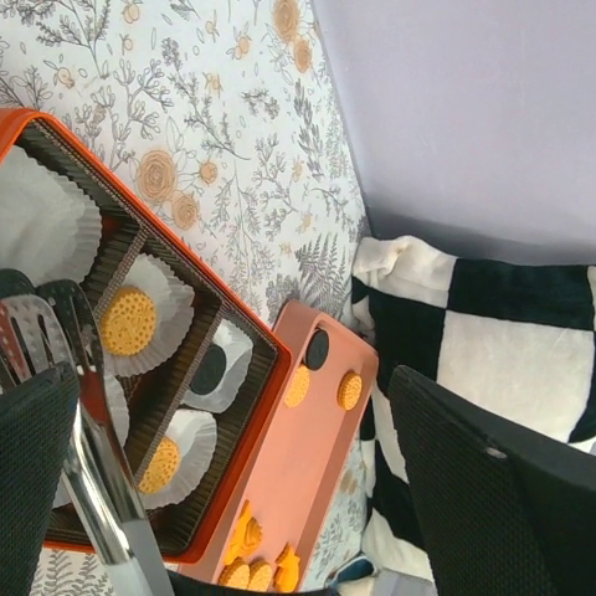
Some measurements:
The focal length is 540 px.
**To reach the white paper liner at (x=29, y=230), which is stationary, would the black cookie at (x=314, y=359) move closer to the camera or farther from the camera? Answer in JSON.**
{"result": "closer"}

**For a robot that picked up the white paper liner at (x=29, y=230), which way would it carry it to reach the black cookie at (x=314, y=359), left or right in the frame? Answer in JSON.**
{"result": "right"}

